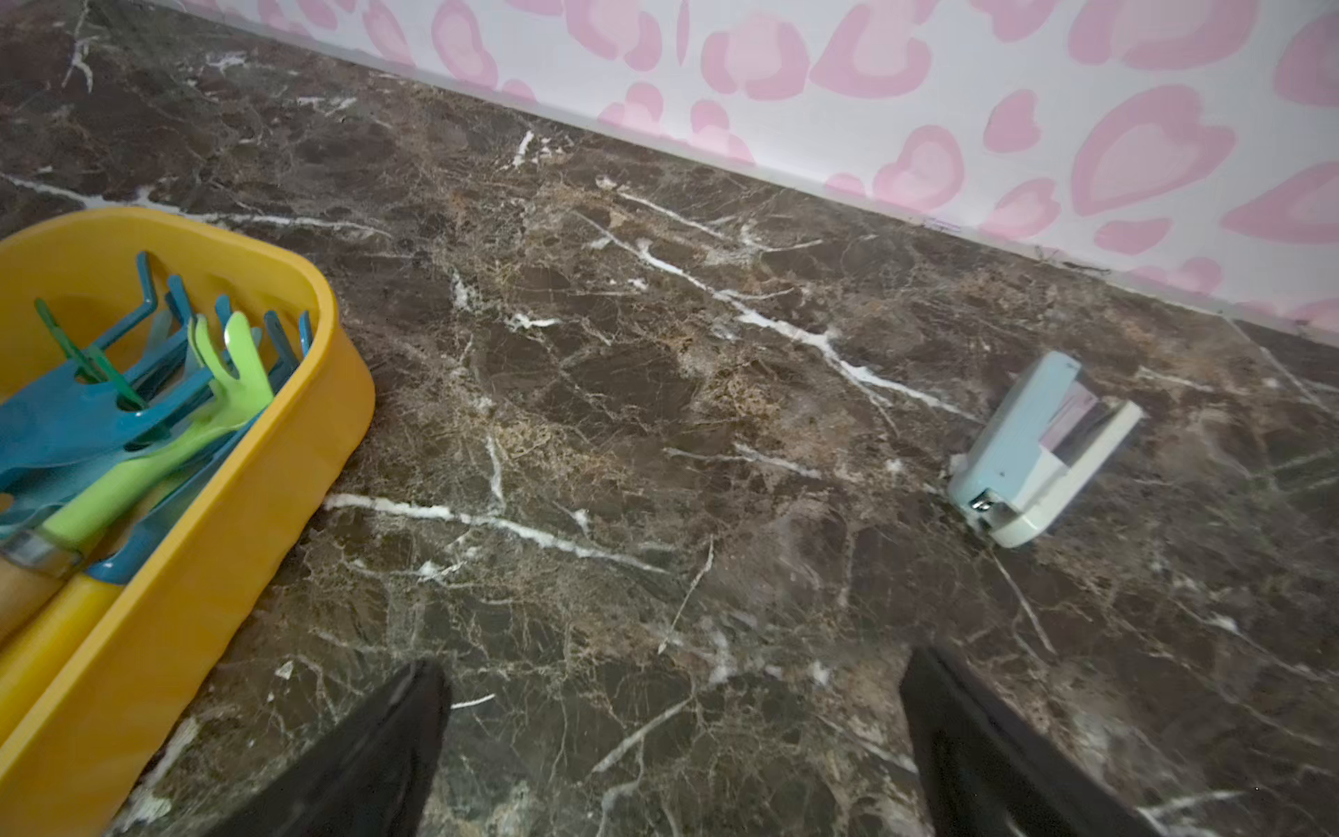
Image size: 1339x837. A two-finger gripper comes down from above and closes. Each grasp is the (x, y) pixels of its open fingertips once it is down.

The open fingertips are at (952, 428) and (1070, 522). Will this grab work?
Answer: Yes

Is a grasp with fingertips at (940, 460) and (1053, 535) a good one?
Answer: Yes

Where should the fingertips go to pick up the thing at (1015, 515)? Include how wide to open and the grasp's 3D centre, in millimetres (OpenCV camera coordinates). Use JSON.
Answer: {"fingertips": [[965, 412], [1080, 507]], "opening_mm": 67, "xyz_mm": [188, 18, 248]}

